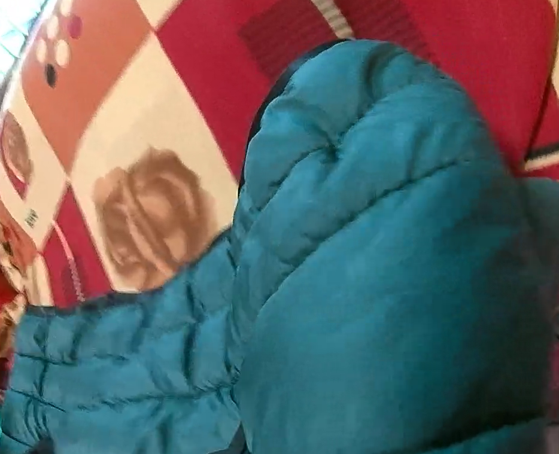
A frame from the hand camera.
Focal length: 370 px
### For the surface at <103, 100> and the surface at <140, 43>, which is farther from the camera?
surface at <103, 100>

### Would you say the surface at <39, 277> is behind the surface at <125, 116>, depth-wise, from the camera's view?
yes

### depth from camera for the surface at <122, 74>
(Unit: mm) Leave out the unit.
332

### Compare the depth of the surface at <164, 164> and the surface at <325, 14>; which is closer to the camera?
surface at <325, 14>

